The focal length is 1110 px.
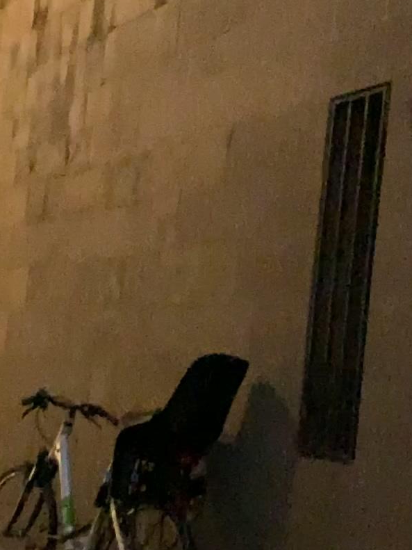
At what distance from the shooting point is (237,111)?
505 centimetres

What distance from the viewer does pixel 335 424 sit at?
14.2 feet

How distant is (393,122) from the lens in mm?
4153

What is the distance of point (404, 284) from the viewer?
3.99 metres
